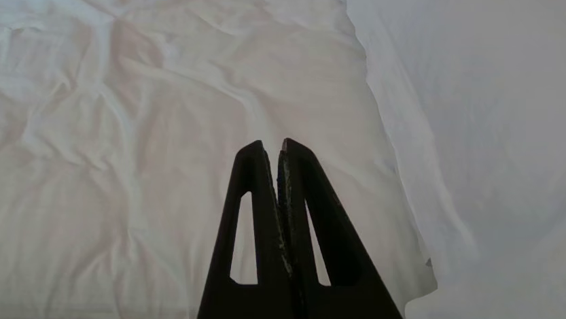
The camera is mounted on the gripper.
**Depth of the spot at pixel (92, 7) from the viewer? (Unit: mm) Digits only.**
673

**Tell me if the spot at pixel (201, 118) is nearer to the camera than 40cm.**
Nope.

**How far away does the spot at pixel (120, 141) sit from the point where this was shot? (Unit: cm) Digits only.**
47.7

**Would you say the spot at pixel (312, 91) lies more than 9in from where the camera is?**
Yep.

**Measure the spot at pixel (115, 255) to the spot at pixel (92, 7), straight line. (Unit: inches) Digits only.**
18.0

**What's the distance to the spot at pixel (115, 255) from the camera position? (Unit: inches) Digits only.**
15.4

